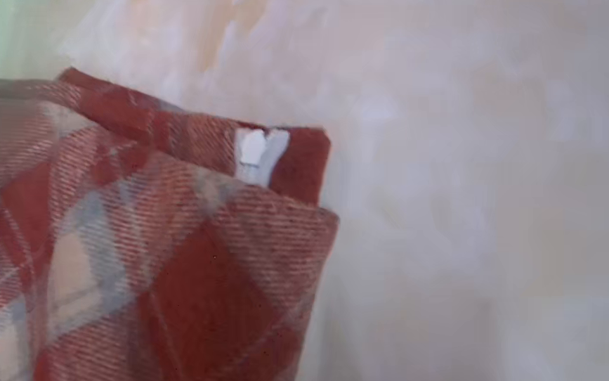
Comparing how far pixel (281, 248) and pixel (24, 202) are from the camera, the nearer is pixel (281, 248).
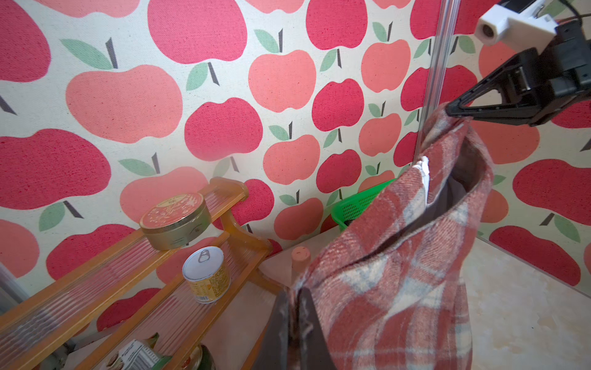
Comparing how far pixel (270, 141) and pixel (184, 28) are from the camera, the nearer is pixel (184, 28).
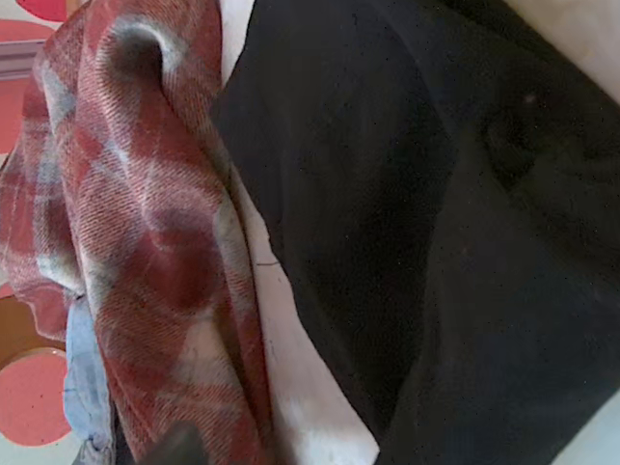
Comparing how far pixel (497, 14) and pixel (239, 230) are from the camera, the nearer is pixel (497, 14).
